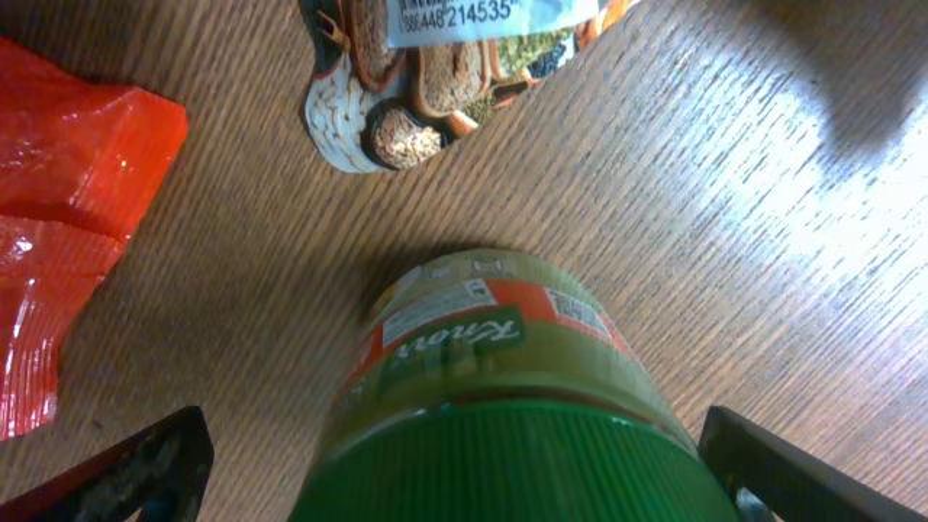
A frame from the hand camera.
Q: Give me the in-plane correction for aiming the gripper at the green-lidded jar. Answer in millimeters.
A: 6 mm right and 31 mm up, then it's aligned.
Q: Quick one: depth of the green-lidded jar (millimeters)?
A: About 54 mm from the camera.
